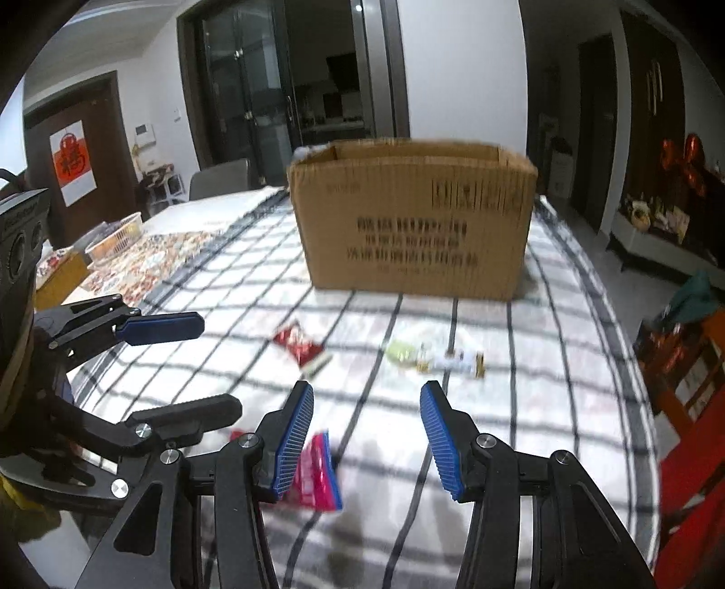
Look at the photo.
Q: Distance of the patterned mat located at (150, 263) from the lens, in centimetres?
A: 50.6
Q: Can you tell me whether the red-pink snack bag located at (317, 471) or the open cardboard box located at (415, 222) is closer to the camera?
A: red-pink snack bag
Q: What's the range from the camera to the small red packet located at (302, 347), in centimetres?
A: 24.5
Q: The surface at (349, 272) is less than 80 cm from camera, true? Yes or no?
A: Yes
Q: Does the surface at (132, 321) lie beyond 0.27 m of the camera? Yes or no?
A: No
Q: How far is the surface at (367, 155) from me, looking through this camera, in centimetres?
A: 33.7
